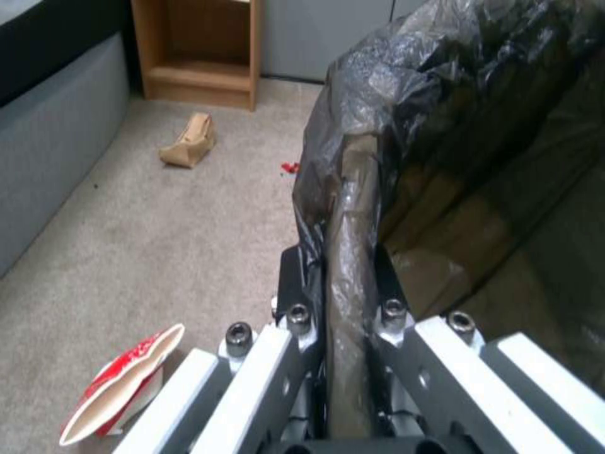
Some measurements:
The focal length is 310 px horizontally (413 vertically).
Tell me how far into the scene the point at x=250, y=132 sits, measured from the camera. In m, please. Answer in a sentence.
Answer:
Seen from the camera, the point at x=250, y=132 lies at a depth of 1.041 meters.
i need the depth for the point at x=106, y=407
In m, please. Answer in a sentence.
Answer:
Looking through the camera, the point at x=106, y=407 is about 0.397 meters away.
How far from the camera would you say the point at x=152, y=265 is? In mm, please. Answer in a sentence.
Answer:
The range from the camera to the point at x=152, y=265 is 634 millimeters.
